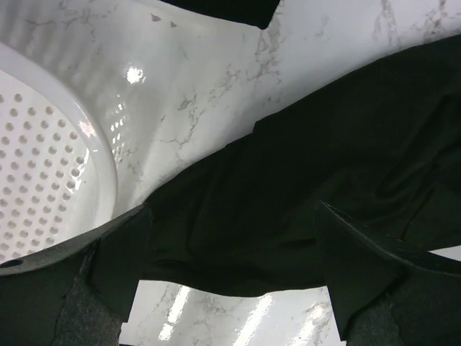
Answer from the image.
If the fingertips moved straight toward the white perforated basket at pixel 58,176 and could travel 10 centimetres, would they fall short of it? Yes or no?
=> yes
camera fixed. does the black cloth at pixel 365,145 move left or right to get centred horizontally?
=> left
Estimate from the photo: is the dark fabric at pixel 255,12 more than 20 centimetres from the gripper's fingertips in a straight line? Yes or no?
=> no
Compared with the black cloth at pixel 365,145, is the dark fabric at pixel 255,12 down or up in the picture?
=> up
